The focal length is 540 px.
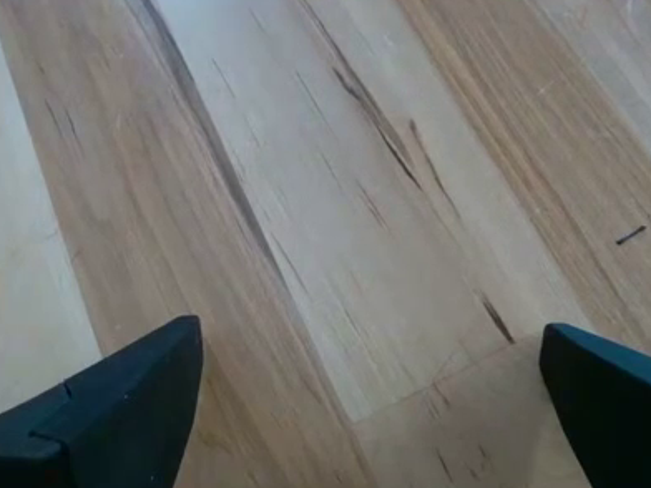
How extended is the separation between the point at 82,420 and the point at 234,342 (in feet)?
0.197

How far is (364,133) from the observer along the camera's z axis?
0.133 metres

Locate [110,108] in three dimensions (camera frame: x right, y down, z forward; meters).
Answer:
(-0.057, -0.036, 0.143)

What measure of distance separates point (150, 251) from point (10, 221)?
3.9cm

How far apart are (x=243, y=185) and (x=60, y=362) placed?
0.059 meters

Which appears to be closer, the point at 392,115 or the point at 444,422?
the point at 444,422

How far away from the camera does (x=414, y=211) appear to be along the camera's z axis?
126 mm

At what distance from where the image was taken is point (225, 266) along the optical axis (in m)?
0.127

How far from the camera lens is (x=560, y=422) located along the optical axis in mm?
102

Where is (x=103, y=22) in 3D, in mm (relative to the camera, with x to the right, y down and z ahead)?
(-62, -62, 152)

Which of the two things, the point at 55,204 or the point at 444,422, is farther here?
the point at 55,204

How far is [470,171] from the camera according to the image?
0.128 m

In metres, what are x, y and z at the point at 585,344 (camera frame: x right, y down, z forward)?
(0.046, 0.018, 0.095)

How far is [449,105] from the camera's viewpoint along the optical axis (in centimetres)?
13.3

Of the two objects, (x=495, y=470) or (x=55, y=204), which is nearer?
(x=495, y=470)

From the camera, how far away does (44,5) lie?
0.156m

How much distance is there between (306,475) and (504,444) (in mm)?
41

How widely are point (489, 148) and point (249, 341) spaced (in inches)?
2.84

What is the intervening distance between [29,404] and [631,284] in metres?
0.115

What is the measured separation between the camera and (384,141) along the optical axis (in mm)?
132

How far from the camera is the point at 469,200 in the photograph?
0.126 meters
